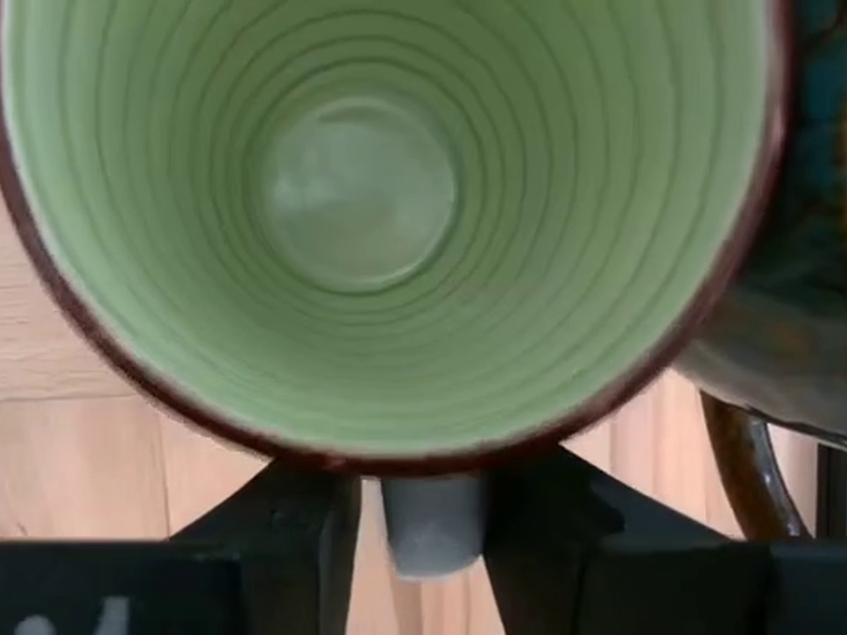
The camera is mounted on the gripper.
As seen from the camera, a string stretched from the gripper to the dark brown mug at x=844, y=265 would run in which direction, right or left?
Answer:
Right.
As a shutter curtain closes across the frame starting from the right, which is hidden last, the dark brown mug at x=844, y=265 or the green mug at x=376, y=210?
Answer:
The green mug.
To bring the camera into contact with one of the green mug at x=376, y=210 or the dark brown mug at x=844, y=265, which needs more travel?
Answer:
The green mug.
